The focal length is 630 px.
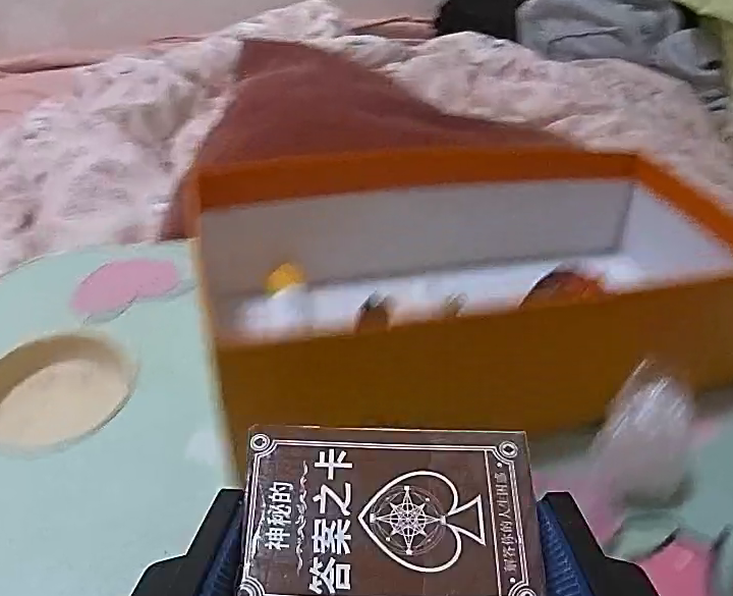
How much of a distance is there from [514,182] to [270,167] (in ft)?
0.40

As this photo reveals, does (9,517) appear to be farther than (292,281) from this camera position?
No

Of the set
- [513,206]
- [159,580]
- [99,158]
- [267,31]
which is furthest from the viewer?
[267,31]

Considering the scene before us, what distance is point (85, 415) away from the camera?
231 millimetres

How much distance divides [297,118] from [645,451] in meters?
0.31

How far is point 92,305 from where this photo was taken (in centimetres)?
29.2

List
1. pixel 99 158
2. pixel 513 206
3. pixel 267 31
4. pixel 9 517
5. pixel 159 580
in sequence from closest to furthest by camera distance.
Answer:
pixel 159 580 → pixel 9 517 → pixel 513 206 → pixel 99 158 → pixel 267 31

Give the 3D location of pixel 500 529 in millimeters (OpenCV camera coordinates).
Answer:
(24, 41, 106)

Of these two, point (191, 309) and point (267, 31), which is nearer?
point (191, 309)

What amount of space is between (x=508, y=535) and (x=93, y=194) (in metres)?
0.57

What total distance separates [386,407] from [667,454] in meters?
0.10

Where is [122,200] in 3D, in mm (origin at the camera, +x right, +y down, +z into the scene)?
(-241, -99, 584)

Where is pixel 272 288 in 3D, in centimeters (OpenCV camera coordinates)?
(-4.4, -0.5, 29.3)

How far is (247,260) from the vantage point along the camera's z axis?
0.28m

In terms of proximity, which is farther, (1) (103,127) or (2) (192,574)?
(1) (103,127)

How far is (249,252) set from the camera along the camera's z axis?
283mm

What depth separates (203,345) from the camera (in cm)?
26.7

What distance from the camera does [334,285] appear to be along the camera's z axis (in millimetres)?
304

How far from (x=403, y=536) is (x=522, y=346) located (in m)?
0.10

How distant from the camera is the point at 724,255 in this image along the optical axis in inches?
10.67

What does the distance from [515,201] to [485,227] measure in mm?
21

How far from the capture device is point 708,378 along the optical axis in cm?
24.3

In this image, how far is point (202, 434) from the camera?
0.732 feet
